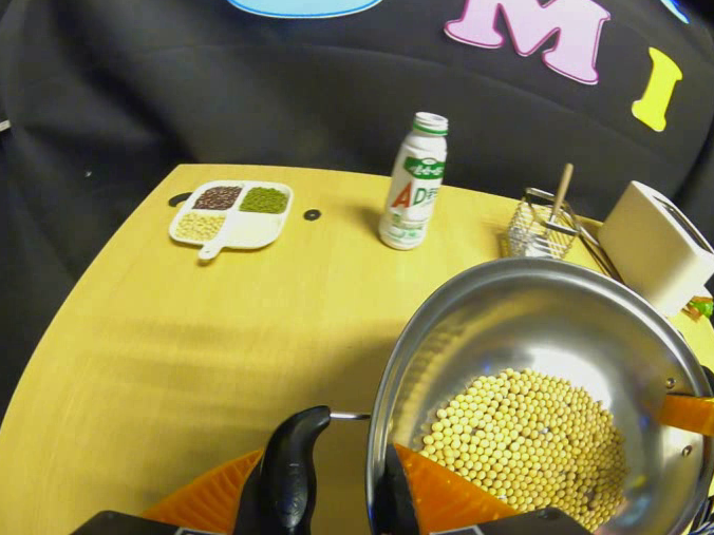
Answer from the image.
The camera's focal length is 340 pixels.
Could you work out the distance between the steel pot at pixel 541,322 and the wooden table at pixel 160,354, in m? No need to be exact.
0.34

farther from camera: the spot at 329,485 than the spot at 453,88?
nope

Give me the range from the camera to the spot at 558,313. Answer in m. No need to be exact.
0.22

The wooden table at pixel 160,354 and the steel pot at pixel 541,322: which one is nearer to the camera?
steel pot

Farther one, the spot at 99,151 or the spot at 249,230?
spot at 99,151

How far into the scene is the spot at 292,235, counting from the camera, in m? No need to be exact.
0.45

